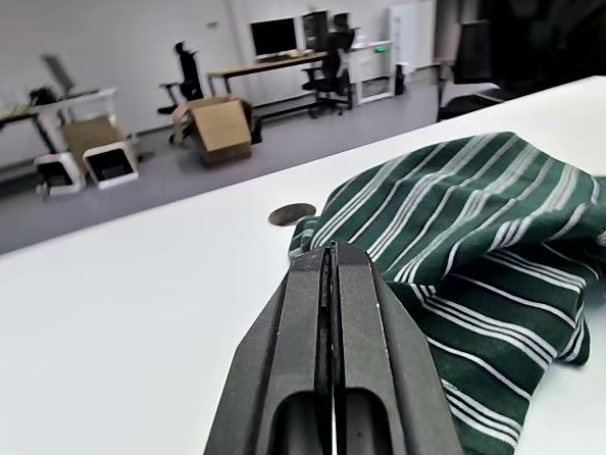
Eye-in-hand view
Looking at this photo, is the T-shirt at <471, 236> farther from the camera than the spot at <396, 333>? yes
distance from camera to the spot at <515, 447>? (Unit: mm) 130 millimetres
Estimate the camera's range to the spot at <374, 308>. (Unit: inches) 2.6 inches
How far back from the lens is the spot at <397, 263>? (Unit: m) 0.192 metres
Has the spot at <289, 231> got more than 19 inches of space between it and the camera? no
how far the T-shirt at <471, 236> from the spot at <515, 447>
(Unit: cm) 10.1 centimetres
